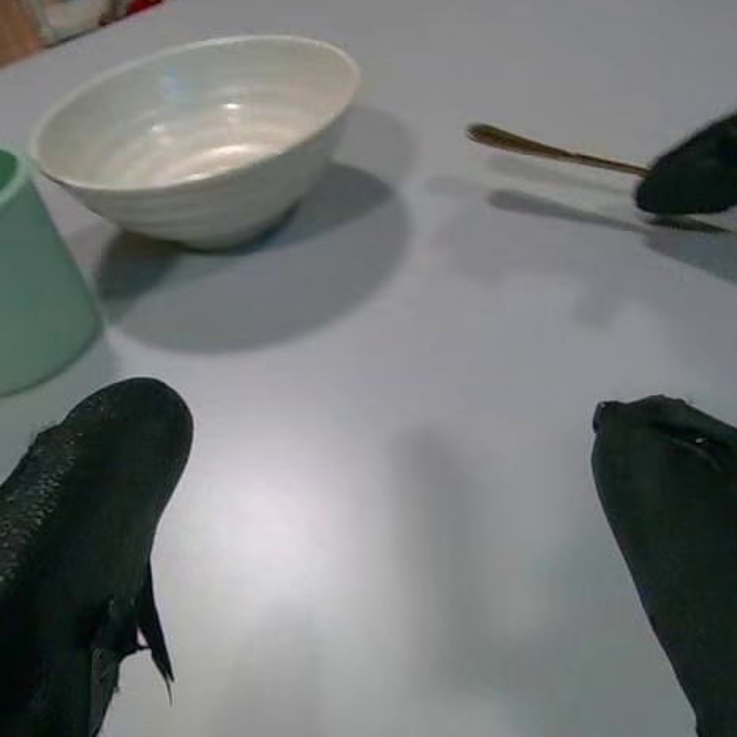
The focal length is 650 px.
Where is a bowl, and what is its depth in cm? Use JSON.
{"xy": [193, 144], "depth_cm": 36.4}
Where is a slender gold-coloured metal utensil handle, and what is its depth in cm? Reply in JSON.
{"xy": [484, 135], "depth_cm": 31.8}
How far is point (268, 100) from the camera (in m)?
0.357
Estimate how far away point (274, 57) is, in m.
0.350
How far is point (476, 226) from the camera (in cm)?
30.7
